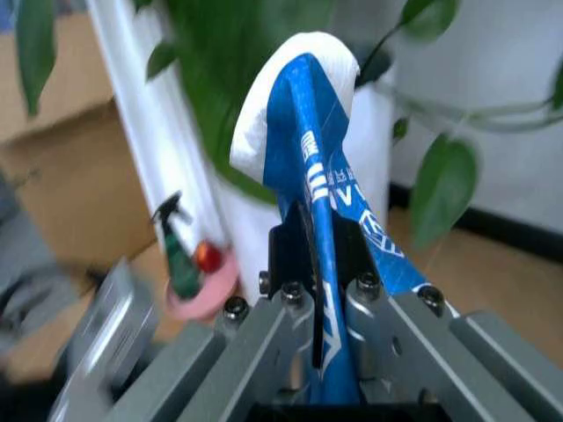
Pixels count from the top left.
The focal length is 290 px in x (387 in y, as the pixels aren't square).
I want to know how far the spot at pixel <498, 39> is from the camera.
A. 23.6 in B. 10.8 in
A
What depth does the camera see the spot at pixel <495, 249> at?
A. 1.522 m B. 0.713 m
B
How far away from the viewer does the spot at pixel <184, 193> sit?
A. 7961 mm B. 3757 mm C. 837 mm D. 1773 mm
C
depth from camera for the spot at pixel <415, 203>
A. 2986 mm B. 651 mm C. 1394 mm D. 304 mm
D
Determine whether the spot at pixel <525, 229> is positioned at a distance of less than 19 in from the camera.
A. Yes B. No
B
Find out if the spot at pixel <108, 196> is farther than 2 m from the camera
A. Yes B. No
B
